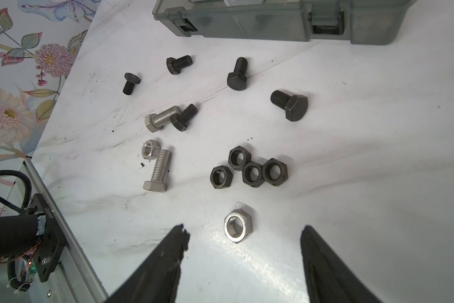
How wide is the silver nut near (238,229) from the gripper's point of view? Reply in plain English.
Roughly 28 millimetres.
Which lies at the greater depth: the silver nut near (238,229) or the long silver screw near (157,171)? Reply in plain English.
That would be the long silver screw.
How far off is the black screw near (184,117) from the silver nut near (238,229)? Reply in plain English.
It's about 137 millimetres.
